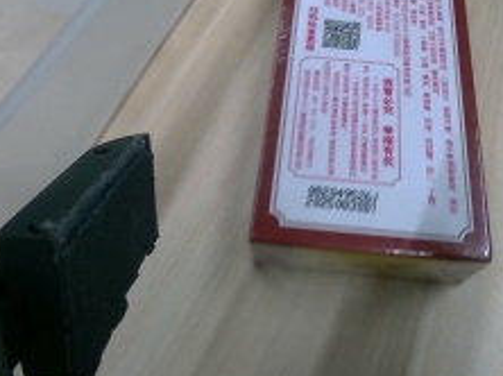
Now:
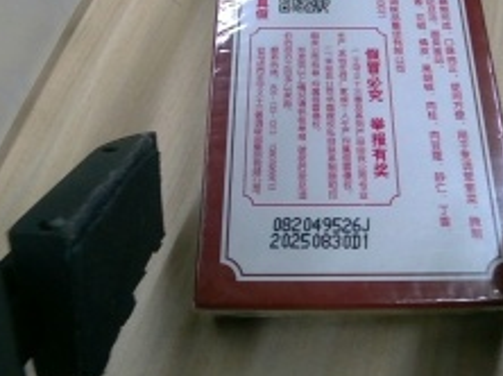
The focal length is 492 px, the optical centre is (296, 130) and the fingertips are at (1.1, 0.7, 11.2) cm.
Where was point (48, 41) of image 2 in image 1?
[143, 58]
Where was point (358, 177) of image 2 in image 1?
[371, 164]
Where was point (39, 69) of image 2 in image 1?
[136, 74]
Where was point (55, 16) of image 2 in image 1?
[150, 41]
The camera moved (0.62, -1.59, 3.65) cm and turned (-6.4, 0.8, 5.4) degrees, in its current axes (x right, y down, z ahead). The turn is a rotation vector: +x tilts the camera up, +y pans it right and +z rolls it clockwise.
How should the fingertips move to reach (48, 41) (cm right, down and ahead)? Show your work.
Same point in image 1: (143, 58)
Lens distortion: small
Corrected for the turn = (143, 58) rotated by (6.4, -0.8, -5.4) degrees = (123, 16)
Shift in x = 123 - 48 = 75 px
Pixels from centre = 123 - 296 = -173 px
Depth = (focal length * move right - pixels from centre * move ahead) / shift = (492 * 0.62 - (-173) * 3.65) / 75 = (305.04 - (-631.45)) / 75 = 936.49 / 75 = 12.5 cm
Right of the camera = (x - centre x) * depth / focal length = (48 - 296) * 12.5 / 492 = -6.3 cm
Down from the camera = (y - centre y) * depth / focal length = (41 - 130) * 12.5 / 492 = -2.3 cm
From the fingertips = (right, down, depth) - fingertips = (-6.3, -2.3, 12.5) - (1.1, 0.7, 11.2) = (-7.4, -3.0, 1.3) cm
Between the fingers? no
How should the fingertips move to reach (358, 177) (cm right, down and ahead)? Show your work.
Same point in image 1: (371, 164)
Lens distortion: small
Corrected for the turn = (371, 164) rotated by (6.4, -0.8, -5.4) degrees = (364, 102)
Shift in y = 102 - 177 = -75 px
Pixels from centre = 102 - 130 = -28 px
Depth = (focal length * move down - pixels from centre * move ahead) / shift = (492 * (-1.59) - (-28) * 3.65) / (-75) = (-782.28 - (-102.2)) / (-75) = -680.08 / (-75) = 9.1 cm
Right of the camera = (x - centre x) * depth / focal length = (358 - 296) * 9.1 / 492 = 1.1 cm
Down from the camera = (y - centre y) * depth / focal length = (177 - 130) * 9.1 / 492 = 0.9 cm
From the fingertips = (right, down, depth) - fingertips = (1.1, 0.9, 9.1) - (1.1, 0.7, 11.2) = (0.0, 0.2, -2.1) cm
Between the fingers? yes
